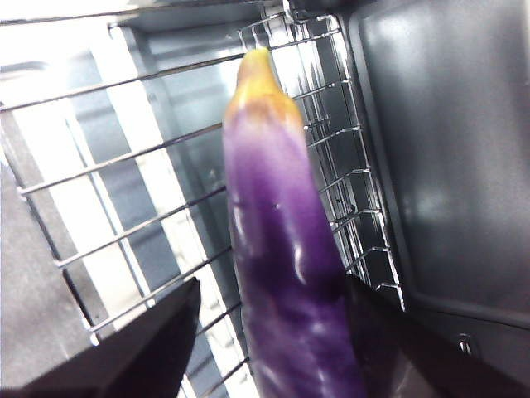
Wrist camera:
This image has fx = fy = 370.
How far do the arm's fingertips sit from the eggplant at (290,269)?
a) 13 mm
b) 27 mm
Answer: a
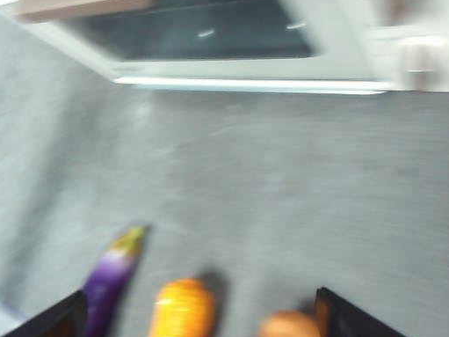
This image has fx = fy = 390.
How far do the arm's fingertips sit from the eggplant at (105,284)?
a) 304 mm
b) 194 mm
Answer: a
